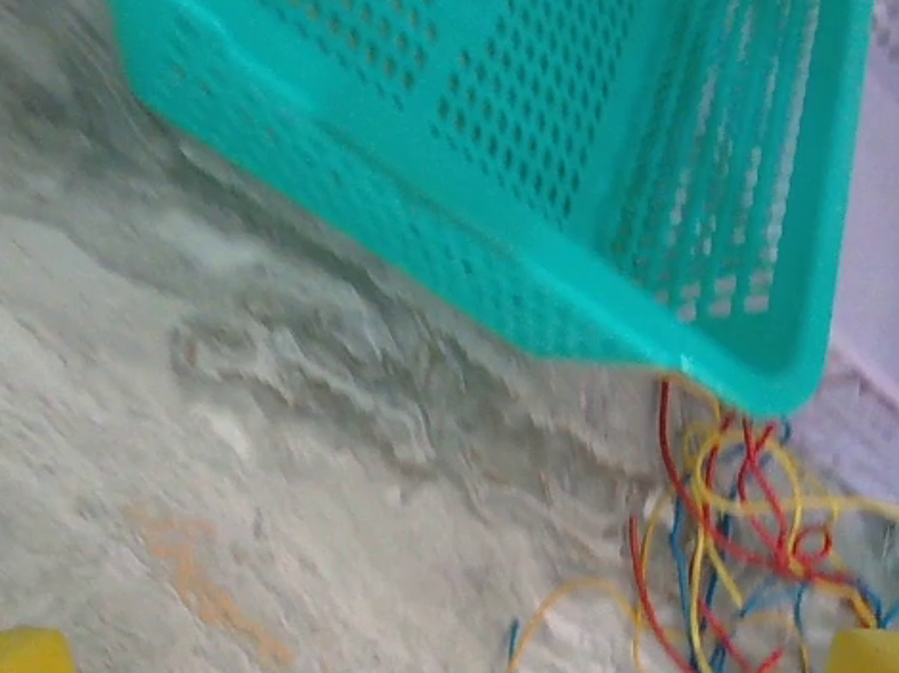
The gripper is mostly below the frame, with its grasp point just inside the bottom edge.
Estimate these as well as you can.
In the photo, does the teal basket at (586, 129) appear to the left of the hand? no
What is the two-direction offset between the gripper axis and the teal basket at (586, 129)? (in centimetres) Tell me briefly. Move 6.7 cm to the right and 3.0 cm up.
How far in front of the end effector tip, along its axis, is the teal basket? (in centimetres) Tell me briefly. Estimated 30.7 cm.
